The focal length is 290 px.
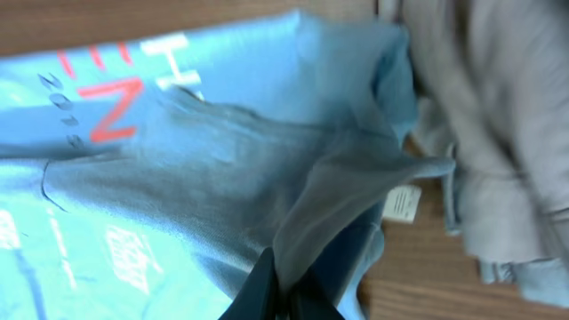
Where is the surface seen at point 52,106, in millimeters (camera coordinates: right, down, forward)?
(-187, -43, 233)

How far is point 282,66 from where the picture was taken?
0.626ft

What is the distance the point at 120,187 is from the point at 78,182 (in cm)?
3.9

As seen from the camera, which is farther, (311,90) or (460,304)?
(460,304)

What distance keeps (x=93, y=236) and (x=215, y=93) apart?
186 mm

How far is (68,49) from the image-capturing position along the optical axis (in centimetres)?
22.1

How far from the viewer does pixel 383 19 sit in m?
0.16

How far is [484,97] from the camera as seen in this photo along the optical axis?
106mm

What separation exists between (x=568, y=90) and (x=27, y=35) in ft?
1.08

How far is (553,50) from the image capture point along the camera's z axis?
92mm

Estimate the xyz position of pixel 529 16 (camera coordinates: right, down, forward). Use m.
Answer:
(0.079, -0.045, 0.091)

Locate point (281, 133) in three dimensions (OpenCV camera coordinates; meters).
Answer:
(0.000, -0.018, 0.204)

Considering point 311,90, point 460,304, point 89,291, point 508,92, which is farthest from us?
point 89,291

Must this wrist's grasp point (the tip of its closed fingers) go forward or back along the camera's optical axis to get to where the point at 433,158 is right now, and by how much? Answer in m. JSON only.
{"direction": "forward", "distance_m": 0.041}

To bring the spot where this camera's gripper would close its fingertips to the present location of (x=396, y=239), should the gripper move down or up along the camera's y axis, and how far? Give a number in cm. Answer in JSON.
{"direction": "down", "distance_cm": 2.4}

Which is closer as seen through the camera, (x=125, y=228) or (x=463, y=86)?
(x=463, y=86)

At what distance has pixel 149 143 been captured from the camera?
0.23m

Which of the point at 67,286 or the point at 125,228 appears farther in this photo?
the point at 67,286

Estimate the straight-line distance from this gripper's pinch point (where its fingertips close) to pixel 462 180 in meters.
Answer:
0.09

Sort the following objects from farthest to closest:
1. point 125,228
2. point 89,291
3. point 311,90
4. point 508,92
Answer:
point 89,291
point 125,228
point 311,90
point 508,92

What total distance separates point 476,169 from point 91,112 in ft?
0.85

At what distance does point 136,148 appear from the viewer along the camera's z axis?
0.23 metres

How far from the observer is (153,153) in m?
0.23

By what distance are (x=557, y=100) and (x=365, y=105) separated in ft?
0.28

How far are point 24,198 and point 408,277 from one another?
34.6 cm

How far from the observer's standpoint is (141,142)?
0.752 ft

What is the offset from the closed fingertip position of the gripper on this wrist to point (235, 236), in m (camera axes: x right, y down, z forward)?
(-0.034, 0.021, 0.116)
